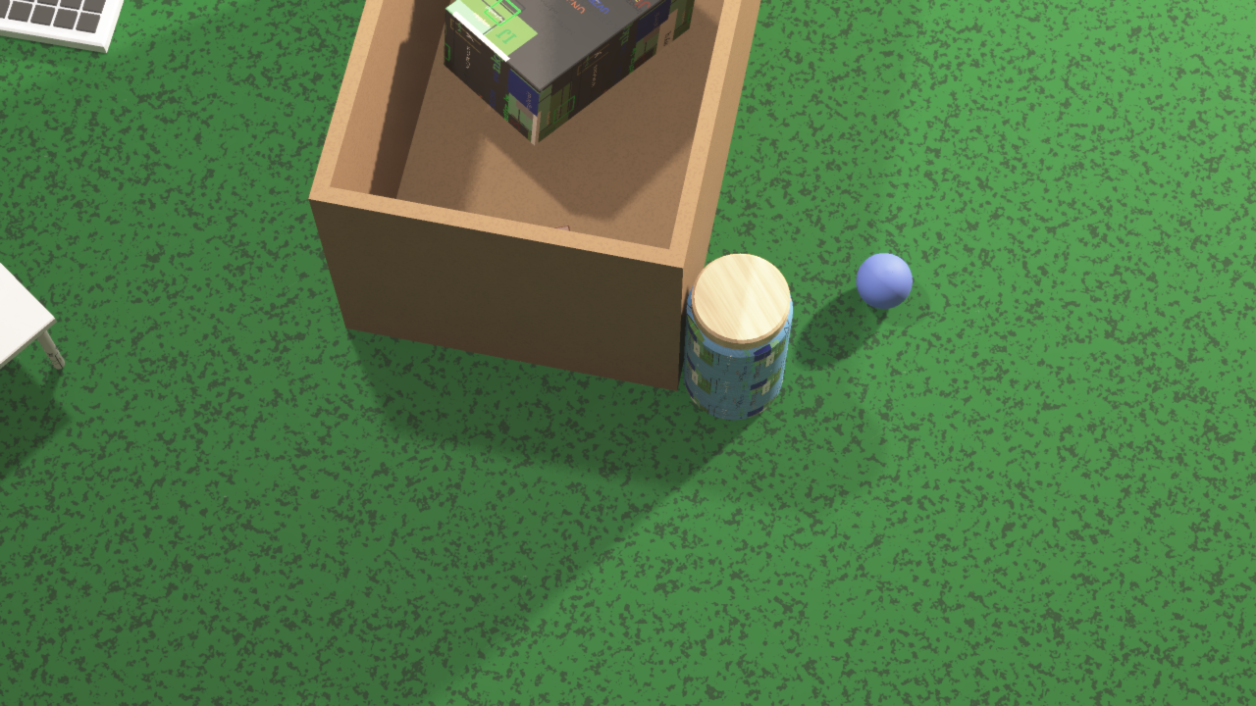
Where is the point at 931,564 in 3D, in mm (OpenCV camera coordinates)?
(224, 156, 1690)

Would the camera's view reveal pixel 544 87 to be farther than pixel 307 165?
No

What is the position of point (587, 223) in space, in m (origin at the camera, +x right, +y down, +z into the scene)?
(-0.032, -0.102, 1.797)

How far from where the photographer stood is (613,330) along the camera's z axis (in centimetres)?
166.3

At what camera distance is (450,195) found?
1.81m

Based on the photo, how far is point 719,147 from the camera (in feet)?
5.57

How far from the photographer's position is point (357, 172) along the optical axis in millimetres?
1646

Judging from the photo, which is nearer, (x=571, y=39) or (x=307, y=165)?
(x=571, y=39)

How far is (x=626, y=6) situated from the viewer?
1.72m

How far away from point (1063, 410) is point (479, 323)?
0.45 m

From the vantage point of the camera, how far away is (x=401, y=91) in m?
1.75

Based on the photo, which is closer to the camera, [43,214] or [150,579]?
[150,579]

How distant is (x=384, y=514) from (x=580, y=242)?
29.1cm

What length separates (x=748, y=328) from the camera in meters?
1.60

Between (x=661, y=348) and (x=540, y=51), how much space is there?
237 mm

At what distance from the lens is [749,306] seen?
5.284 feet

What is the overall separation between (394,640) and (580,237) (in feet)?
1.11
